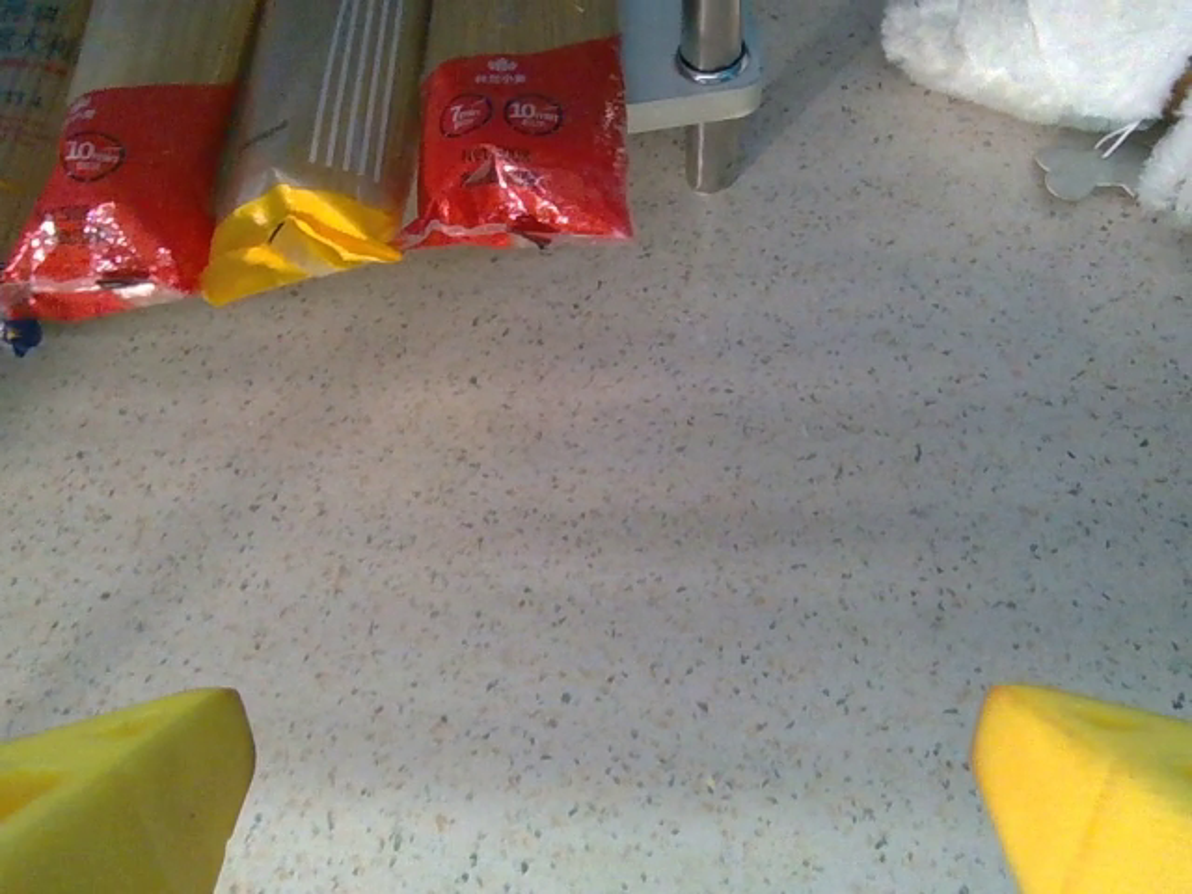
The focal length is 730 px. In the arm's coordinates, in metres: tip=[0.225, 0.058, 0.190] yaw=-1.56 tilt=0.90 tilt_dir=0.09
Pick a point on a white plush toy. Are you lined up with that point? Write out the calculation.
White plush toy: at (1073, 64)
Where the gripper would land if it went straight down: (661, 771)
Error right in the image: about 0.192 m
Error up in the image: about 0.273 m
Image right, in the arm's axes = (cos(yaw), sin(yaw)) = (cos(-1.56), sin(-1.56)) = (0.011, -1.000)
Image up, in the arm's axes = (-sin(yaw), cos(yaw)) = (1.000, 0.011)
Move = error right * image right + error up * image up = 0.192 * (0.011, -1.000) + 0.273 * (1.000, 0.011) = (0.275, -0.189) m
New position = tip + move = (0.225, 0.058) + (0.275, -0.189) = (0.500, -0.131) m
Distance to move = sqrt(0.275^2 + (-0.189)^2) = 0.334 m
Lined up (within 0.02 m)? 0.334 >= 0.02, so no
